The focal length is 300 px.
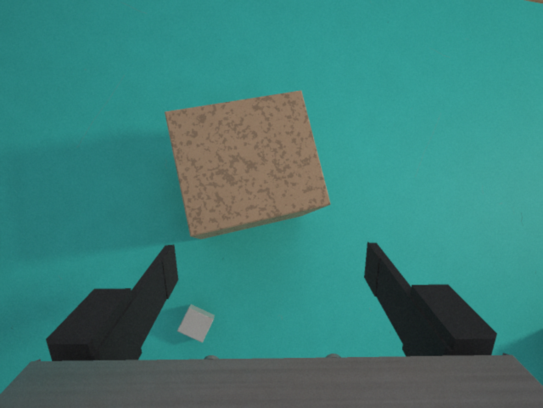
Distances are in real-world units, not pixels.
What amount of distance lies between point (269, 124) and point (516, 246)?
28.3 cm

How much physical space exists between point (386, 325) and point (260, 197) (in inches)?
7.04

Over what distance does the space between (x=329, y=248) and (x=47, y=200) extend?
24.0 cm

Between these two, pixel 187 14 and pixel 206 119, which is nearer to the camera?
pixel 206 119

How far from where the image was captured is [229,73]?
0.285 m

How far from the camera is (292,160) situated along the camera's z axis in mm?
197

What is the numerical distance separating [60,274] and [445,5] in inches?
17.95

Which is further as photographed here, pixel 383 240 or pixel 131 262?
pixel 383 240

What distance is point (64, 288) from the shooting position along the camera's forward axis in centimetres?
24.1

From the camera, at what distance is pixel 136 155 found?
26.3cm

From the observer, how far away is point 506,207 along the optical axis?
0.308 metres

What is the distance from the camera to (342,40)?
12.08 inches

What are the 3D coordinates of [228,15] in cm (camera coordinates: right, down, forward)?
(-4.1, -18.0, 29.3)

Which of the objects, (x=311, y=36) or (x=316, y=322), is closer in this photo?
(x=316, y=322)

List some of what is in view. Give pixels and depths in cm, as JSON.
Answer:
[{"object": "block", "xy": [196, 323], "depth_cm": 23.7}, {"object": "box", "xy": [246, 163], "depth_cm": 19.2}]

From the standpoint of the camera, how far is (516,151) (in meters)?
0.319

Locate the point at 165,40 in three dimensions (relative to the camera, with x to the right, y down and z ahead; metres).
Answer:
(-0.098, -0.150, 0.280)

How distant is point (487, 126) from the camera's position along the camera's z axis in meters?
0.318
